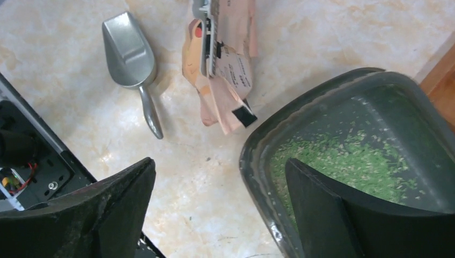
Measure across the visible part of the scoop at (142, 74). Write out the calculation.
Physical size ≈ 6.5 cm
Edge pixels: (121, 85), (156, 68)
Size in the image = √((156 - 121)² + (85 - 68)²) = 39 px
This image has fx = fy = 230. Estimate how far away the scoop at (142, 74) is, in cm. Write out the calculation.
Depth = focal length × physical size / size in the image = 230 × 6.5 / 39 = 38.3 cm
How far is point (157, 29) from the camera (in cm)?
42.3
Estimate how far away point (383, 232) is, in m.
0.059
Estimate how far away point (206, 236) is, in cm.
38.0
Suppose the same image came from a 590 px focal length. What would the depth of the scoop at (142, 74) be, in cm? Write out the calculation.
Depth = focal length × physical size / size in the image = 590 × 6.5 / 39 = 98.3 cm
